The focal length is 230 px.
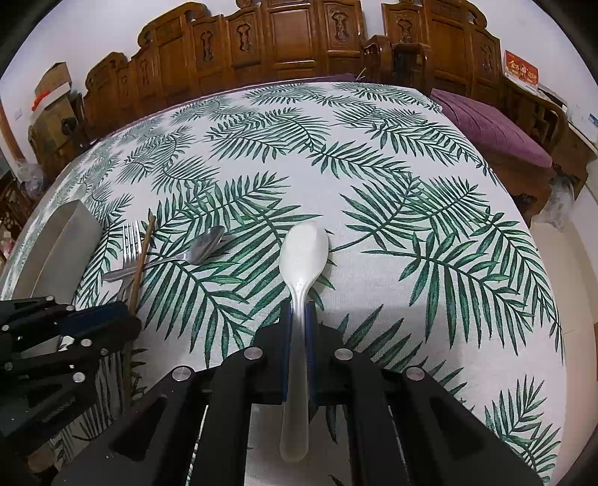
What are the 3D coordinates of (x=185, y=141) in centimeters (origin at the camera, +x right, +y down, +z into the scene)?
(-18.9, -18.5, 32.1)

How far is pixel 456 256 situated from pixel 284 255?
0.129 meters

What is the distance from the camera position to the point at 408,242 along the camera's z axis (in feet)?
0.518

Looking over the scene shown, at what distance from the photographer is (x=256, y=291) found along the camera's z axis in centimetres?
14.9

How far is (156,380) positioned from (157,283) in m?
0.078

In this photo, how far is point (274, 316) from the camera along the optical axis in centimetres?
13.8

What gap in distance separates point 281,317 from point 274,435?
0.227ft

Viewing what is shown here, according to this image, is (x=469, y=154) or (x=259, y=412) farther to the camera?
(x=469, y=154)

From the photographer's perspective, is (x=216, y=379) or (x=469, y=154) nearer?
(x=216, y=379)

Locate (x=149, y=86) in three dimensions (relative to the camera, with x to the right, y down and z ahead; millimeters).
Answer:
(-940, -1049, 943)

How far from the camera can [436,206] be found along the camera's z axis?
176 mm

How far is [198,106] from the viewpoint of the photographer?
1.522 feet

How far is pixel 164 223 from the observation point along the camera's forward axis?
203mm

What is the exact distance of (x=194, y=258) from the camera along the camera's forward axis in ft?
0.510

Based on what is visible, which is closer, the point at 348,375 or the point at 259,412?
the point at 348,375

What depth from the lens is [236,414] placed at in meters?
0.052

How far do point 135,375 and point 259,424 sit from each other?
98 millimetres

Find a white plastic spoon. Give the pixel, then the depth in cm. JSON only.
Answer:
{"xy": [304, 250], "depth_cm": 14.1}

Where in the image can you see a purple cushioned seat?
(493, 131)
